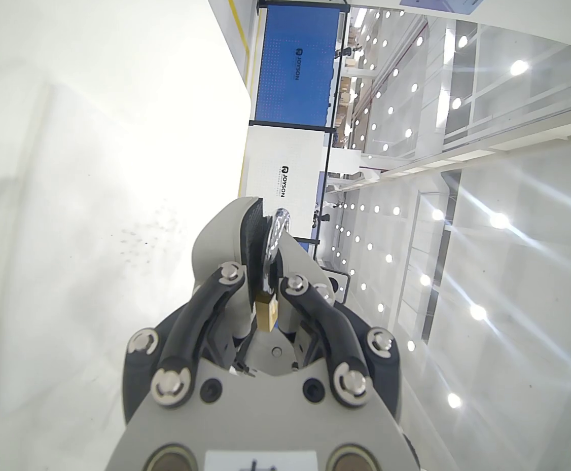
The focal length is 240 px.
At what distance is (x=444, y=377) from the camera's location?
5.56 metres

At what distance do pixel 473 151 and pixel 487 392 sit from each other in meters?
4.99

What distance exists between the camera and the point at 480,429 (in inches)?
180.79

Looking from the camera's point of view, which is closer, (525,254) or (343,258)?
(525,254)

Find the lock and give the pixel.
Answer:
(265, 315)

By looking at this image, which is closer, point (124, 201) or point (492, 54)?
point (124, 201)

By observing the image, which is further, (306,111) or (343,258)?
(343,258)

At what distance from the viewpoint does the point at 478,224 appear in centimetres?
546.2

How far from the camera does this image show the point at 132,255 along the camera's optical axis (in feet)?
0.75

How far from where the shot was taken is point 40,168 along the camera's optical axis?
126 mm

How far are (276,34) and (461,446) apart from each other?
7916 mm

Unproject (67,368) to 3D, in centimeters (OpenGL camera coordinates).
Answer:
(-17.1, -10.5, -17.3)

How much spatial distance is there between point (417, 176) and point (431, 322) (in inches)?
150.76

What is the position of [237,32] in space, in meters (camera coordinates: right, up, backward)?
(-0.472, 2.032, -2.228)

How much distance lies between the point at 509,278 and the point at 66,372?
647.5 centimetres

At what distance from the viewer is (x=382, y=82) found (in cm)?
718.4

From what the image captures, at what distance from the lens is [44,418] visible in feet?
0.52

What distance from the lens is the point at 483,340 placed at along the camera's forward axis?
4995 mm
